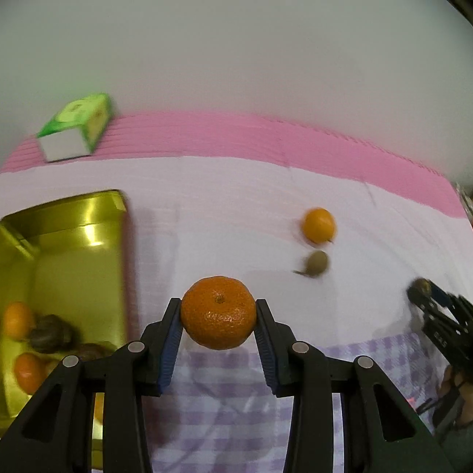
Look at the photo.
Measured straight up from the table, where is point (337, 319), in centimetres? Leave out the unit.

0.0

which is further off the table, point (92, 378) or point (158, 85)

point (92, 378)

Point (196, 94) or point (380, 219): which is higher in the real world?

point (196, 94)

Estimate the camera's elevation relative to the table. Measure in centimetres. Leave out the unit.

19.1

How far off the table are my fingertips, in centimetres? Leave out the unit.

6.1

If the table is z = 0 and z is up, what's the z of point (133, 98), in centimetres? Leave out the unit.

3.7

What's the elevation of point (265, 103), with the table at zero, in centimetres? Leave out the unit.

3.5

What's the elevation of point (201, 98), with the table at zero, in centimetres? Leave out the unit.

3.2

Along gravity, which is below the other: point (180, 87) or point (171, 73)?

point (180, 87)

